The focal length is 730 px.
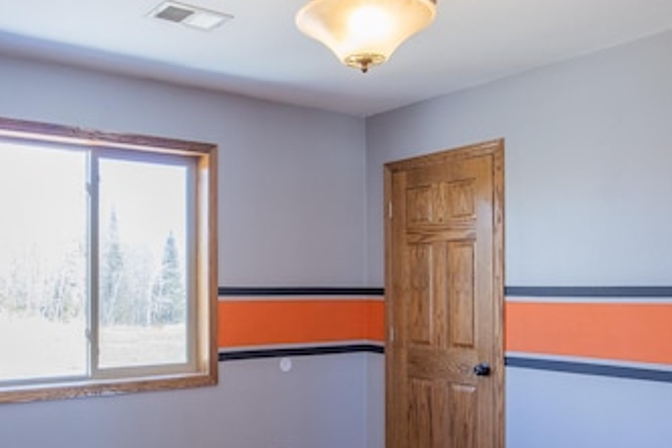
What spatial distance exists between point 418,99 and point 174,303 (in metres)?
1.77

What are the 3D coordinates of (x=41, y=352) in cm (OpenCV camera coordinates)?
(-141, 62, 342)

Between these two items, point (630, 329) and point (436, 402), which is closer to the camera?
point (630, 329)

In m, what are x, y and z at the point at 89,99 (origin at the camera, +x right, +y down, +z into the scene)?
(-1.19, -0.59, 3.55)

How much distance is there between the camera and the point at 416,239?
13.9 feet

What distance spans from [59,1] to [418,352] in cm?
258

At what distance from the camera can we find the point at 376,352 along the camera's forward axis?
4.43m

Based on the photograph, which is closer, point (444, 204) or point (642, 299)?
point (642, 299)

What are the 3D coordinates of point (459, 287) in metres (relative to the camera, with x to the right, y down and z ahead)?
(0.66, 0.35, 3.93)

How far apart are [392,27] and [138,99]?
2.07m

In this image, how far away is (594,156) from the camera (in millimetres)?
3377

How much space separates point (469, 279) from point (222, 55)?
1690 millimetres

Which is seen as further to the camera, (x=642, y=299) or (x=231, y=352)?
(x=231, y=352)

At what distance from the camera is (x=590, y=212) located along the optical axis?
337cm

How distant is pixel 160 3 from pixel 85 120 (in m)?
0.99

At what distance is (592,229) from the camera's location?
335cm

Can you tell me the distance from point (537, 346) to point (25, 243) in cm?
250

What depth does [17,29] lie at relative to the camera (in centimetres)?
301

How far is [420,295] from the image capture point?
4160 millimetres

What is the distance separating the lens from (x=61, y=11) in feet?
9.26

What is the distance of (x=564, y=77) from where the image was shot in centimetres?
352
